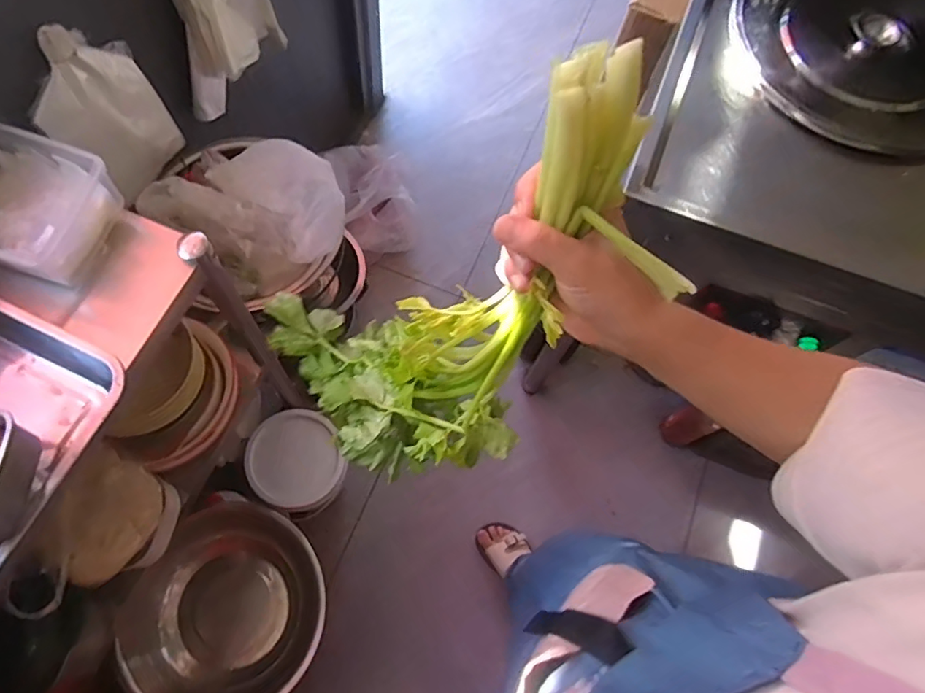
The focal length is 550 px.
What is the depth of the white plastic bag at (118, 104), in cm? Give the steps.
Endpoints: (36, 32), (178, 153)
Actual size ≈ 28.0 cm
Size in pixels = √((178 − 36)² + (153 − 32)²) = 187 px
Distance = focal length × actual size ÷ size in pixels = 550 × 28.0 ÷ 187 = 82.4 cm
